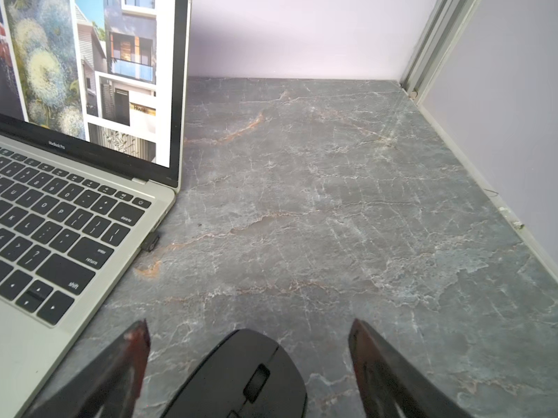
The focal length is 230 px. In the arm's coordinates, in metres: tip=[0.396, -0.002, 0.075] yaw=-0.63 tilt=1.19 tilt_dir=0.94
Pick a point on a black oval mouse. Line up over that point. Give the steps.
Black oval mouse: at (247, 382)
Going straight down, the gripper lands at: (249, 358)
Offset right in the picture ≈ -0.002 m
Offset up in the picture ≈ -0.010 m
Picture right, in the arm's axes = (cos(yaw), sin(yaw)) = (cos(-0.63), sin(-0.63)) = (0.808, -0.589)
Picture up, in the arm's axes = (-sin(yaw), cos(yaw)) = (0.589, 0.808)
Move = offset right × picture right + offset up × picture up = -0.002 × (0.808, -0.589) + (-0.010) × (0.589, 0.808) = (-0.008, -0.007) m
Target = tip + move = (0.396, -0.002) + (-0.008, -0.007) = (0.388, -0.009) m
Length of the move = √((-0.008)² + (-0.007)²) = 0.011 m
Already lined up (within 0.02 m)? 0.011 < 0.02, so yes
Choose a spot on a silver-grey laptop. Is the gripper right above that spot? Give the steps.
Silver-grey laptop: at (47, 180)
Going straight down, the gripper lands at: (249, 358)
Offset right in the picture ≈ -0.190 m
Offset up in the picture ≈ 0.133 m
Picture right, in the arm's axes = (cos(yaw), sin(yaw)) = (cos(-0.63), sin(-0.63)) = (0.808, -0.589)
Picture up, in the arm's axes = (-sin(yaw), cos(yaw)) = (0.589, 0.808)
Move = offset right × picture right + offset up × picture up = -0.190 × (0.808, -0.589) + 0.133 × (0.589, 0.808) = (-0.075, 0.219) m
Target = tip + move = (0.396, -0.002) + (-0.075, 0.219) = (0.321, 0.217) m
Length of the move = √((-0.075)² + 0.219²) = 0.231 m
Lined up (within 0.02 m)? 0.231 ≥ 0.02, so no
